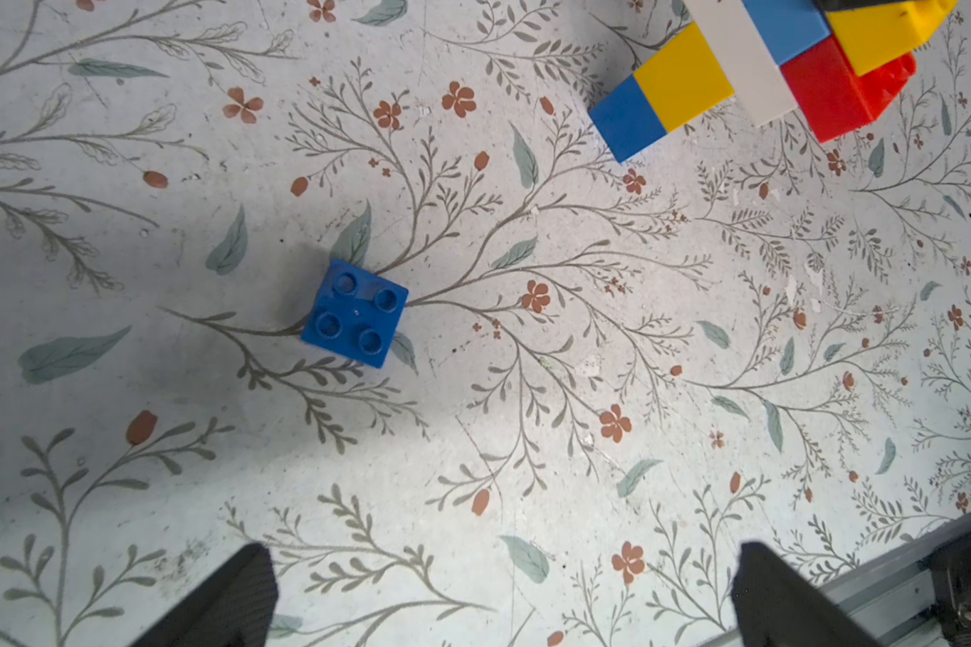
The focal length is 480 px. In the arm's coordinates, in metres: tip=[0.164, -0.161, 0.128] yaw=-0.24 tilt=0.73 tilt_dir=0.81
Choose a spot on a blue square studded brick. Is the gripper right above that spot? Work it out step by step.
Blue square studded brick: pixel (356, 314)
Going straight down, the gripper lands at: (387, 466)
Gap right in the image ≈ -0.018 m
Gap up in the image ≈ 0.056 m
Image right, in the arm's axes = (cos(yaw), sin(yaw)) = (cos(-0.24), sin(-0.24)) = (0.971, -0.238)
Image up, in the arm's axes = (-sin(yaw), cos(yaw)) = (0.238, 0.971)
Move = gap right · image right + gap up · image up = -0.018 · (0.971, -0.238) + 0.056 · (0.238, 0.971) = (-0.004, 0.059) m
Target = tip + move = (0.164, -0.161) + (-0.004, 0.059) = (0.160, -0.102) m
Length of the move = √((-0.004)² + 0.059²) = 0.059 m
Lined up (within 0.02 m)? 0.059 ≥ 0.02, so no
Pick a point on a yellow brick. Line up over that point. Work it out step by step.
Yellow brick: pixel (683, 83)
Going straight down, the gripper lands at: (387, 466)
Gap right in the image ≈ 0.113 m
Gap up in the image ≈ 0.153 m
Image right, in the arm's axes = (cos(yaw), sin(yaw)) = (cos(-0.24), sin(-0.24)) = (0.971, -0.238)
Image up, in the arm's axes = (-sin(yaw), cos(yaw)) = (0.238, 0.971)
Move = gap right · image right + gap up · image up = 0.113 · (0.971, -0.238) + 0.153 · (0.238, 0.971) = (0.146, 0.122) m
Target = tip + move = (0.164, -0.161) + (0.146, 0.122) = (0.310, -0.039) m
Length of the move = √(0.146² + 0.122²) = 0.190 m
Lined up already (within 0.02 m)? 0.190 ≥ 0.02, so no
